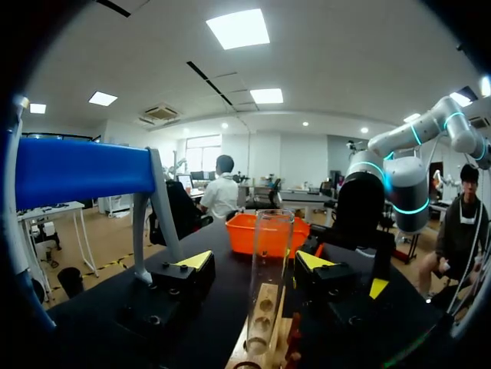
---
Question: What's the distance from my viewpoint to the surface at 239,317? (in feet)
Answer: 0.7 feet.

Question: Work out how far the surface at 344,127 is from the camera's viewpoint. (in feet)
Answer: 12.8 feet.

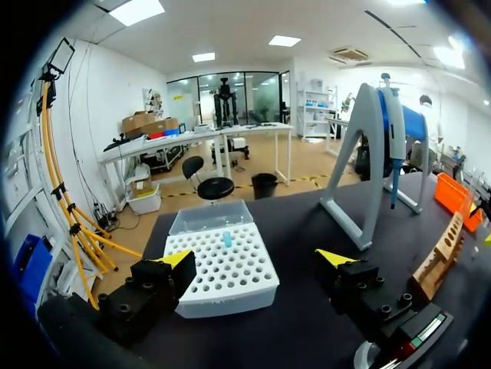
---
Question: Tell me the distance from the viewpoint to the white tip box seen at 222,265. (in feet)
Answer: 0.5 feet.

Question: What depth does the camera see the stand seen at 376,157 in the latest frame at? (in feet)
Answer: 0.6 feet.

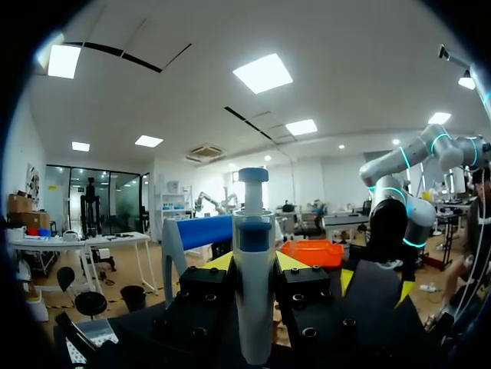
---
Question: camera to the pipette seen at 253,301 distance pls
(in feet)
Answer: 0.3 feet.

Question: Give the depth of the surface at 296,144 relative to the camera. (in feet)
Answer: 13.3 feet.

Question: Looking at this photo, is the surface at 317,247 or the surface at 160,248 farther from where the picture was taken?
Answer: The surface at 160,248.

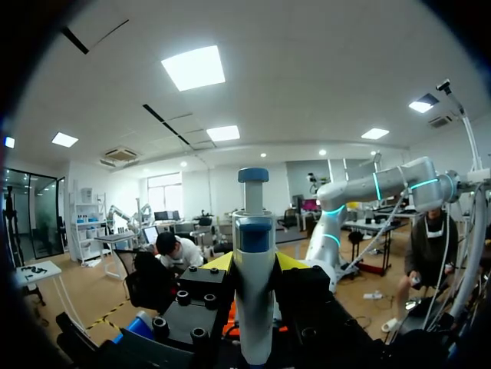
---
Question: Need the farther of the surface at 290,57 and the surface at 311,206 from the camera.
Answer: The surface at 311,206.

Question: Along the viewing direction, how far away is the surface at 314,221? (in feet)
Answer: 15.5 feet.

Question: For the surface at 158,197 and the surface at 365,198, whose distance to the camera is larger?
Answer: The surface at 158,197.

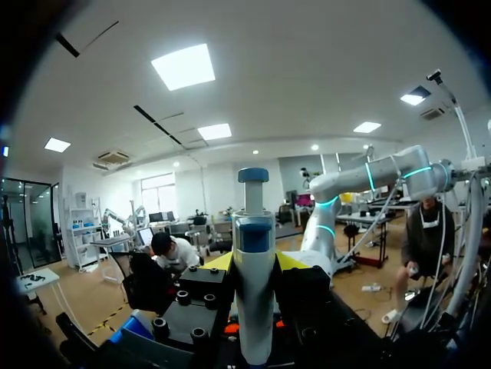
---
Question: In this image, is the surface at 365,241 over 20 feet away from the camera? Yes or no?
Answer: No.

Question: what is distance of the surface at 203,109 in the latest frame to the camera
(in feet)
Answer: 7.2 feet.

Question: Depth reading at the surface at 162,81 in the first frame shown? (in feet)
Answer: 6.5 feet.

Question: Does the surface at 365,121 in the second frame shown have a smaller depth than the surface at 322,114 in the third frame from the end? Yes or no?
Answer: Yes.

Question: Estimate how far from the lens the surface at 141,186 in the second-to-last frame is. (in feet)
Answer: 17.1 feet.

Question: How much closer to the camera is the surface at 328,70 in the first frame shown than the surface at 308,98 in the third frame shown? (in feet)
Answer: 1.6 feet.

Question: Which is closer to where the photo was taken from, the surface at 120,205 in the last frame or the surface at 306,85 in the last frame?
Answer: The surface at 306,85 in the last frame.

